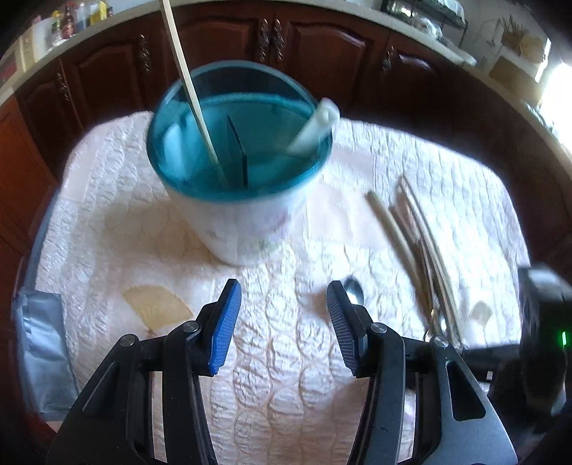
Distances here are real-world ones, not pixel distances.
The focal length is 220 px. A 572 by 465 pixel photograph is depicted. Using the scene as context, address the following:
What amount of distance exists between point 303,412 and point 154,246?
209 mm

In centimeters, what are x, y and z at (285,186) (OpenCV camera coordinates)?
(0.1, -2.4, 11.0)

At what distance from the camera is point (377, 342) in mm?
65

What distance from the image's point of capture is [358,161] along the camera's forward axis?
272 mm

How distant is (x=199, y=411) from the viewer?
0.136 feet

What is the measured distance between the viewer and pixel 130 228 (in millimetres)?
202

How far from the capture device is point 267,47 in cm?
51.6

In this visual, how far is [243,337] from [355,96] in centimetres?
87.4

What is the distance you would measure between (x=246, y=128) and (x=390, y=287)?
20.8cm

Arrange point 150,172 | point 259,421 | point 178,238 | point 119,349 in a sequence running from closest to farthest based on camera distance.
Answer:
point 119,349
point 259,421
point 178,238
point 150,172

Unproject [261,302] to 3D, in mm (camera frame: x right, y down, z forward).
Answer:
(-18, 59, 187)

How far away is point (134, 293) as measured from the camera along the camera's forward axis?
0.170 meters

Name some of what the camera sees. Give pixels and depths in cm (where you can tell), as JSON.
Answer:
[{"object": "white handle", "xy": [315, 127], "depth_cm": 12.2}, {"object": "long wooden stick", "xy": [190, 86], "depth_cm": 12.5}, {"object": "grey cloth", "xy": [43, 343]}]

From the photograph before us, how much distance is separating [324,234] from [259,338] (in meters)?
0.124

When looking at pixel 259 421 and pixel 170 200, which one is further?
pixel 170 200

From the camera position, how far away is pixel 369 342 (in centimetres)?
6.8

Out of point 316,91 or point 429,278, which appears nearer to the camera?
point 429,278

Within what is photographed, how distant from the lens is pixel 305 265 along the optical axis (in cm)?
21.1
